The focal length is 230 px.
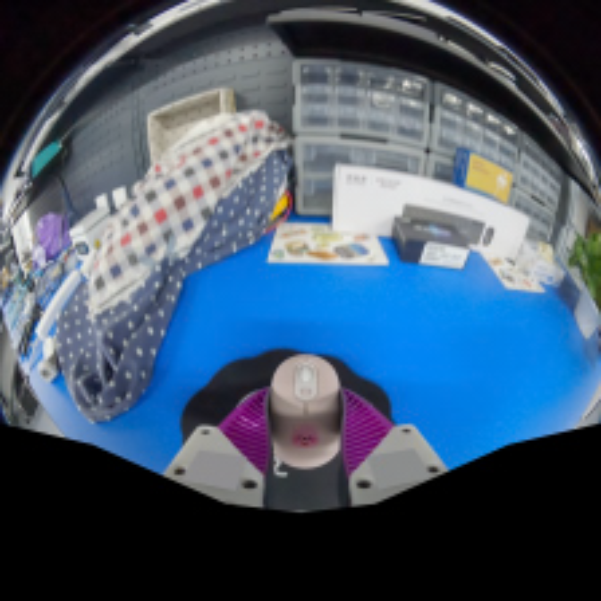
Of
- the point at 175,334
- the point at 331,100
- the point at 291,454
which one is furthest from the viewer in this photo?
the point at 331,100

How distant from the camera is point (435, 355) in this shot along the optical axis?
255mm

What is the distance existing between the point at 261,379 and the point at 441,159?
54.5 centimetres

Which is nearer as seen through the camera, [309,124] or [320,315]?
[320,315]

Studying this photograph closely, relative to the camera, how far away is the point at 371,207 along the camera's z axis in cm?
42.6

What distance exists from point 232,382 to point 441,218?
1.603ft

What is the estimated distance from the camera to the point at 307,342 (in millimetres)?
279

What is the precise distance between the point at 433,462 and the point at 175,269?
394 millimetres

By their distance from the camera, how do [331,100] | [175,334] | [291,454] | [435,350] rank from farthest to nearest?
[331,100] > [175,334] > [435,350] > [291,454]

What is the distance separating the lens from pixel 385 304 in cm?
32.3

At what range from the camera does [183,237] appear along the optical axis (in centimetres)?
33.5

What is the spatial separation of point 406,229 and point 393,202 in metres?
0.068

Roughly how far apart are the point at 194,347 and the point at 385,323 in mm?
249

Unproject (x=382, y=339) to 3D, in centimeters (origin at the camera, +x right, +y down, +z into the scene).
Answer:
(10.1, 4.9, 27.9)

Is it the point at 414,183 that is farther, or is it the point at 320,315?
the point at 414,183

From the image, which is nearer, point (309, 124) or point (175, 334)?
point (175, 334)

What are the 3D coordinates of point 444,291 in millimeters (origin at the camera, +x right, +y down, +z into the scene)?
(241, -15, 343)

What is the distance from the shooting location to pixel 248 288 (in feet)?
1.156

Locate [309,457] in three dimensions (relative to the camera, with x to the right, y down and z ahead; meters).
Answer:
(0.006, 0.109, 0.135)

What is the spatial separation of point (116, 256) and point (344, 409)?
0.374 meters

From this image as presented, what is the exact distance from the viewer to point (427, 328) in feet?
0.941

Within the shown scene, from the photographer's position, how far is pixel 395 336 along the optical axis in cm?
28.0

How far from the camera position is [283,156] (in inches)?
17.06
